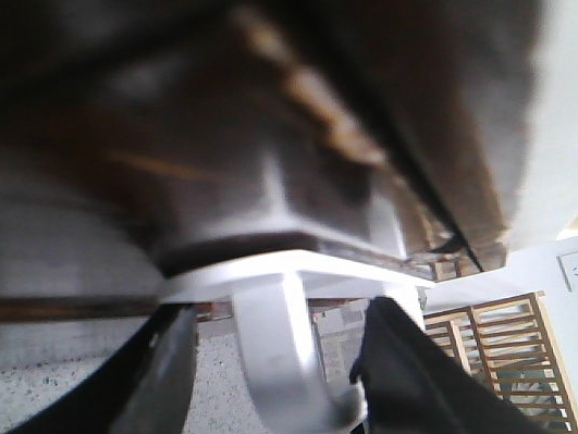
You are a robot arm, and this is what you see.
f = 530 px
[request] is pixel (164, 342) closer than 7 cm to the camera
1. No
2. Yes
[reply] 1
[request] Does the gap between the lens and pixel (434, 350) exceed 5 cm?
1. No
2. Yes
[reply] 2
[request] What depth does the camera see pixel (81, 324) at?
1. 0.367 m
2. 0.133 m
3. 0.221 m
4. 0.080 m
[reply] 2
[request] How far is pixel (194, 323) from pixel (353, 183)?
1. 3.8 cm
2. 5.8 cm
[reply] 2
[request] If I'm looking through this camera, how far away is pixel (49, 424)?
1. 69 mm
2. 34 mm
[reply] 1
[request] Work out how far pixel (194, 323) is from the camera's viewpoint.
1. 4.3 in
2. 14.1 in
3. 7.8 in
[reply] 1
